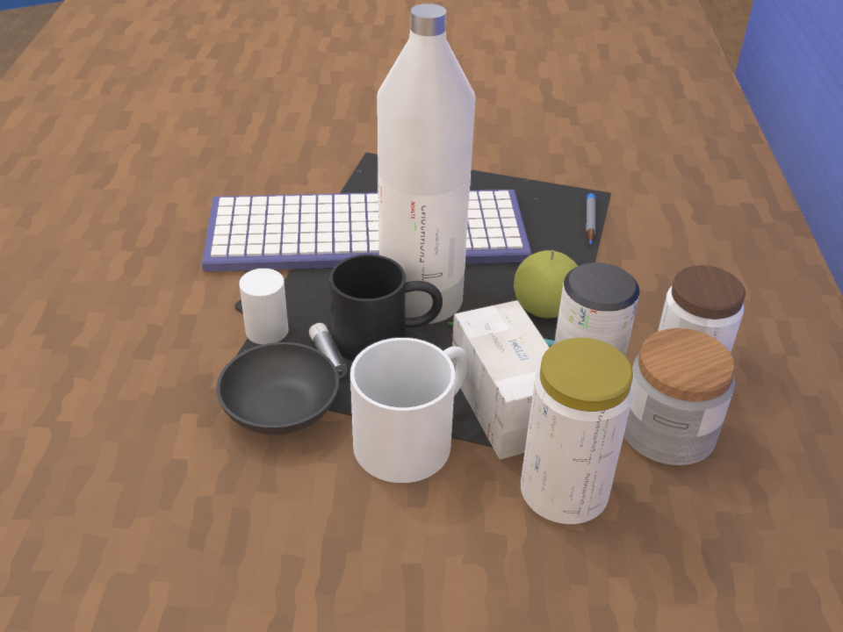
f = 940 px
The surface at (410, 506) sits 78.7 cm from the camera.
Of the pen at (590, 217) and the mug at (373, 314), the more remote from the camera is the pen.
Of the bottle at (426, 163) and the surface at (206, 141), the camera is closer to the bottle at (426, 163).
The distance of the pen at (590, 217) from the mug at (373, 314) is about 34.6 cm.
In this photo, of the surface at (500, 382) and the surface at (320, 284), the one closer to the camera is the surface at (500, 382).
